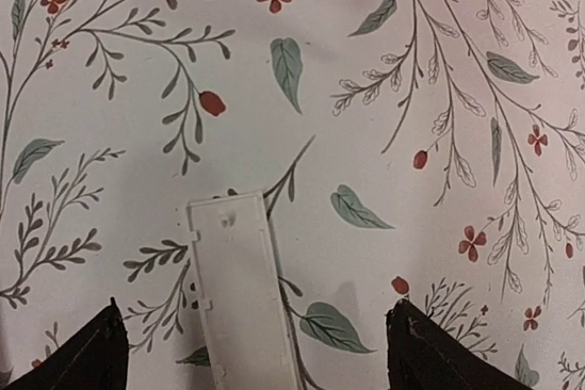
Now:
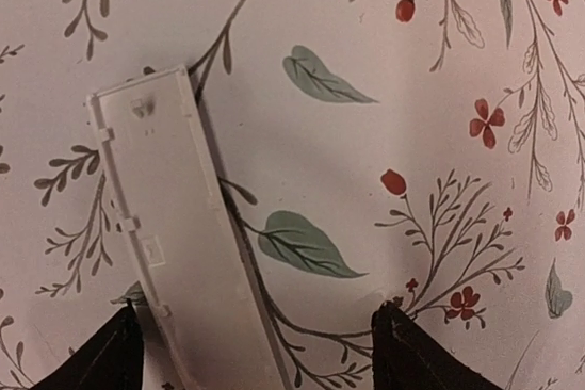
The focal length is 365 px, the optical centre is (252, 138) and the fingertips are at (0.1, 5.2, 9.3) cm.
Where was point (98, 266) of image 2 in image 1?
[170, 333]
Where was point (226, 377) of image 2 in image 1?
out of view
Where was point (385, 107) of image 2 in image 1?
[399, 231]
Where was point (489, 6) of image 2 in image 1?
[483, 154]
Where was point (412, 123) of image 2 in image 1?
[417, 243]
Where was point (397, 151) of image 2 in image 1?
[405, 263]
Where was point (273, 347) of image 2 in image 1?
out of view
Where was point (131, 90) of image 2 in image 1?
[218, 205]
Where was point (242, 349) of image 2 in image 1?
out of view
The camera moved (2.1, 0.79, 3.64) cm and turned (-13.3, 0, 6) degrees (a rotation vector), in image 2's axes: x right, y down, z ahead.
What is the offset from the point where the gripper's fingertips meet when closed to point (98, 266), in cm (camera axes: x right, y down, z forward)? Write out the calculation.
In image 1: (170, 333)
Lens distortion: too large to triangulate
Estimated depth ≈ 9.5 cm
Right of the camera ≈ -4.4 cm
Down from the camera ≈ 3.7 cm
Offset = (right, down, depth) - fingertips = (-4.4, 3.7, 9.5) - (0.1, 5.2, 9.3) = (-4.5, -1.5, 0.2) cm
Would the fingertips close on that exact spot? maybe
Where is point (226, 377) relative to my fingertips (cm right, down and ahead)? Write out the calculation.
In image 1: out of view, so can't triangulate
Estimated depth ≈ 9.5 cm
Right of the camera ≈ -0.8 cm
Down from the camera ≈ 7.3 cm
Offset = (right, down, depth) - fingertips = (-0.8, 7.3, 9.5) - (0.1, 5.2, 9.3) = (-0.9, 2.1, 0.2) cm
Would the fingertips close on that exact spot? no
